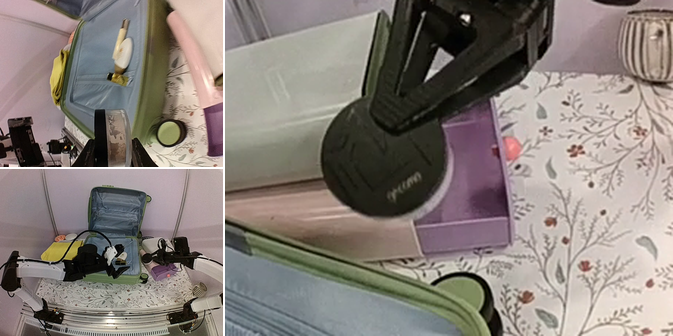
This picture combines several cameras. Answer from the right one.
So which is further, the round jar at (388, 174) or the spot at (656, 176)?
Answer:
Looks like the spot at (656, 176).
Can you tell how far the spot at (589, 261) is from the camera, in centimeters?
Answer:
It's roughly 40.7 centimeters from the lens.
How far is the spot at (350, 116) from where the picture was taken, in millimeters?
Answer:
It's roughly 250 millimeters from the lens.
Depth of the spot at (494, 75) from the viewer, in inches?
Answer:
Approximately 9.9 inches.
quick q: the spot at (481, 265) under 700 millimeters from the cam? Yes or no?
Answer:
yes
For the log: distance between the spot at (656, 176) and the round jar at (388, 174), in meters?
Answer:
It comes to 0.323 meters.
